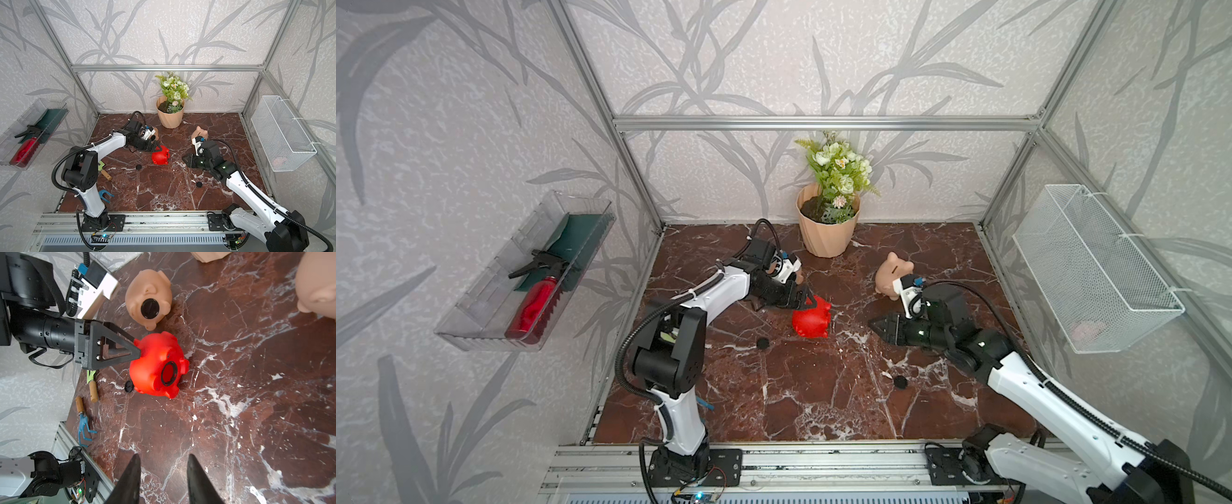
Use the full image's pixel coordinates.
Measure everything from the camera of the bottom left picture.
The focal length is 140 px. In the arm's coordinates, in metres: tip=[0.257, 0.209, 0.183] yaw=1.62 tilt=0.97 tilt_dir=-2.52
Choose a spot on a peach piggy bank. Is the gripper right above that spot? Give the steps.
Peach piggy bank: pixel (150, 299)
Going straight down, the gripper lands at: (231, 441)
Error right in the picture ≈ -0.115 m
Error up in the picture ≈ 0.274 m
Picture right, in the arm's axes = (cos(yaw), sin(yaw)) = (cos(1.62), sin(1.62)) = (-0.049, 0.999)
Picture up, in the arm's axes = (-sin(yaw), cos(yaw)) = (-0.999, -0.049)
Move = error right × picture right + error up × picture up = -0.115 × (-0.049, 0.999) + 0.274 × (-0.999, -0.049) = (-0.268, -0.128) m
New position = tip + move = (0.257, 0.209) + (-0.268, -0.128) = (-0.011, 0.081) m
Distance to move = √((-0.268)² + (-0.128)²) = 0.297 m
Lined up (within 0.02 m)? 0.297 ≥ 0.02, so no
